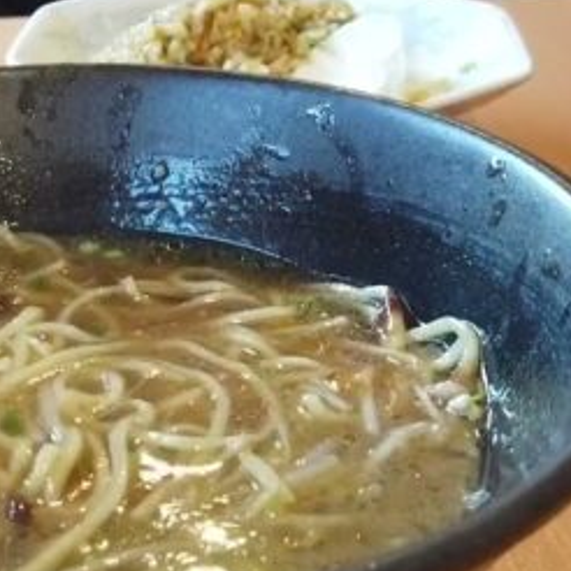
Need depth of the white oval plate @ <353, 56> from the camera. I need it in cm. -> 56.6 centimetres
